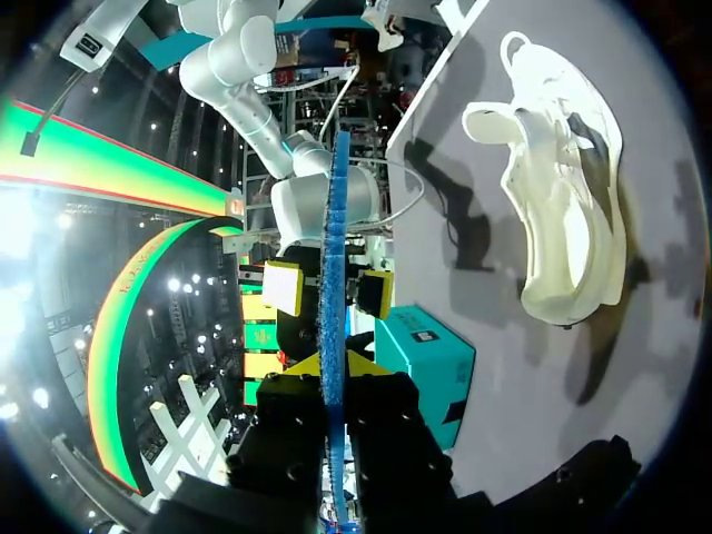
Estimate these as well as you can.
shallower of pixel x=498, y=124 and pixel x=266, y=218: pixel x=498, y=124
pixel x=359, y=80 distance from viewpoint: 2.3 m
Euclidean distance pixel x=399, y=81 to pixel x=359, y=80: 0.5 m
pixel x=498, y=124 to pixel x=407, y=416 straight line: 0.2 m
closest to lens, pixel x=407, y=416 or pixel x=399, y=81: pixel x=407, y=416
